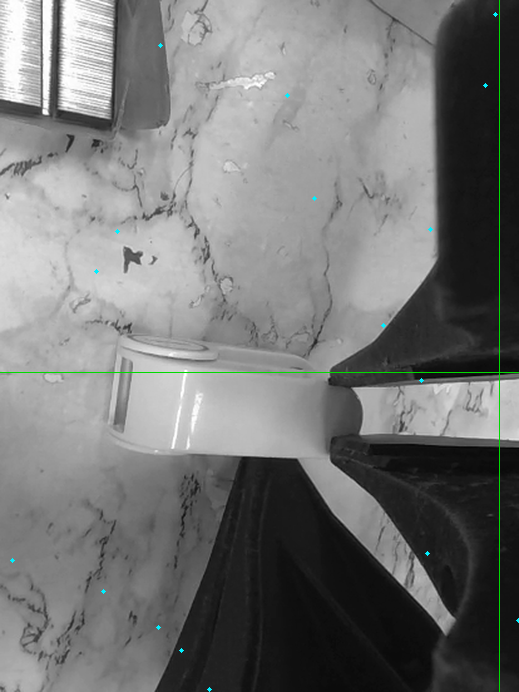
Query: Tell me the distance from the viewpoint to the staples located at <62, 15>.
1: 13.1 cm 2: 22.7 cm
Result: 1
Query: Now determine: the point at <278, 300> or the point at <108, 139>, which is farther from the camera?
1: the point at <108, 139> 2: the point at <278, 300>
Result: 2
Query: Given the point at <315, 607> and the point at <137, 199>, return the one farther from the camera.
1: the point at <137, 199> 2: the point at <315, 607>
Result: 1
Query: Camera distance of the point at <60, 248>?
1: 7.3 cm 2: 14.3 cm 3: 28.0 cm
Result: 2
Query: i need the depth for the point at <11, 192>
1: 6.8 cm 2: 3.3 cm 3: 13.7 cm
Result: 3
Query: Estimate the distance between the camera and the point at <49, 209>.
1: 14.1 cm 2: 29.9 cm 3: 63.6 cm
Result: 1
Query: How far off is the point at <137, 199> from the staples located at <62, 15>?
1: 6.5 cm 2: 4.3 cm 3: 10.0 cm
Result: 2
